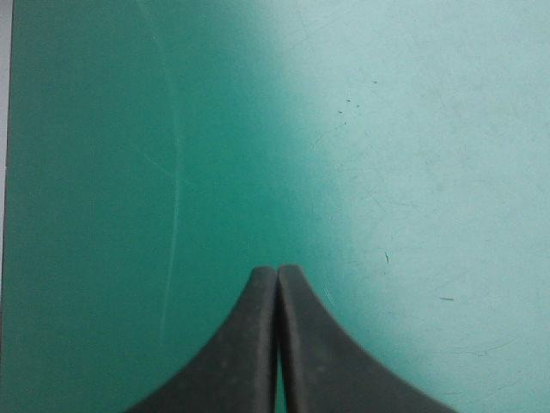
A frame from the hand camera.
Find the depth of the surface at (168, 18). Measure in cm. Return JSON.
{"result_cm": 47.2}
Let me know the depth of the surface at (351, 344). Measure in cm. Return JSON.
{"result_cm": 7.8}
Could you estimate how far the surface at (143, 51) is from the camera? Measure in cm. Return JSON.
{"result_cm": 46.5}
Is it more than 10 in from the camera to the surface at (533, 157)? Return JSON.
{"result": true}
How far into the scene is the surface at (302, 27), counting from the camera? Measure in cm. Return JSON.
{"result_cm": 42.4}
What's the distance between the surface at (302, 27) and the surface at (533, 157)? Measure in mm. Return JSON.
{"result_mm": 236}
